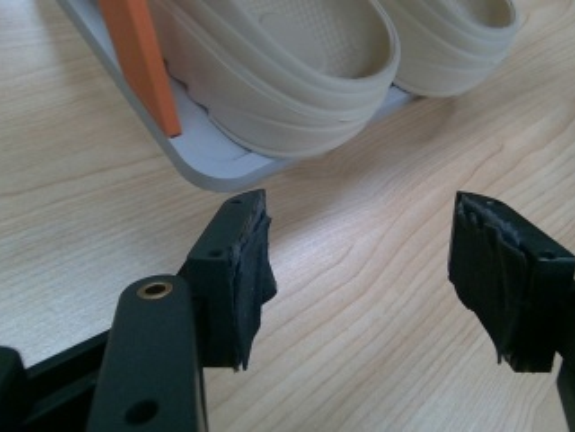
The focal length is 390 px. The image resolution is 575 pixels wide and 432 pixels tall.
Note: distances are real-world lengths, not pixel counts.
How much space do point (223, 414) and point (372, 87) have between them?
0.141 metres

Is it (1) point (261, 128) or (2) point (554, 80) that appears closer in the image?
(1) point (261, 128)

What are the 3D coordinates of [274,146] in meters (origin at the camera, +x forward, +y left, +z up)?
(0.178, 0.006, 0.031)

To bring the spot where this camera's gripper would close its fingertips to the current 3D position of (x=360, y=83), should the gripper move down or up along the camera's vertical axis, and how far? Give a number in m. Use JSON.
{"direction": "up", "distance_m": 0.055}

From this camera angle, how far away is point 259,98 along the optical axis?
0.158 m

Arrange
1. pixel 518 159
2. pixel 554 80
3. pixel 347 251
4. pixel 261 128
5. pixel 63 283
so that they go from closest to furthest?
pixel 63 283 → pixel 261 128 → pixel 347 251 → pixel 518 159 → pixel 554 80

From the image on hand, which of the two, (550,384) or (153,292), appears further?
(550,384)

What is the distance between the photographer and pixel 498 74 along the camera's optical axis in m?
0.306

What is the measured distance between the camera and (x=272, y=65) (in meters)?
0.150

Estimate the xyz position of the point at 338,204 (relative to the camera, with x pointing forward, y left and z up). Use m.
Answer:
(0.202, -0.027, 0.006)

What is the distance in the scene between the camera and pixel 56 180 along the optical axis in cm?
16.6

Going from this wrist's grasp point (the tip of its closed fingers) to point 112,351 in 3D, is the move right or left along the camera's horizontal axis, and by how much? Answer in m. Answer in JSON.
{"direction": "left", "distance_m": 0.045}

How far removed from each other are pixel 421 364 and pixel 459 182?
11.8cm

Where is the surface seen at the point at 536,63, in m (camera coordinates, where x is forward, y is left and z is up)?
(0.335, -0.227, 0.139)

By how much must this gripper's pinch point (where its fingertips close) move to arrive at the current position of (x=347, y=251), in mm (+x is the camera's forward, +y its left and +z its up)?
(81, -10, -15)

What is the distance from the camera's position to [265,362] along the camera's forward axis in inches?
6.21

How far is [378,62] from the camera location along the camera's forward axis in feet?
0.572

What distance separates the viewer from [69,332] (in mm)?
144

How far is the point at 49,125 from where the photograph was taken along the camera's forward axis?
176mm

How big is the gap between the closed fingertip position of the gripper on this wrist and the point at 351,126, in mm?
76

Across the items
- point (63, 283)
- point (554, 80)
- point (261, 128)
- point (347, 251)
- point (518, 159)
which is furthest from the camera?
point (554, 80)

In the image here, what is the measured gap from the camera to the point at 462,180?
239 millimetres

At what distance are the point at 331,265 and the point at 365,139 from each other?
0.085m

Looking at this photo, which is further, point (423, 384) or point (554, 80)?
point (554, 80)

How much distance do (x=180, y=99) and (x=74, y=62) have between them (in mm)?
53

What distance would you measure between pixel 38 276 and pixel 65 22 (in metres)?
0.129

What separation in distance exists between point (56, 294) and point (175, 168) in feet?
0.228
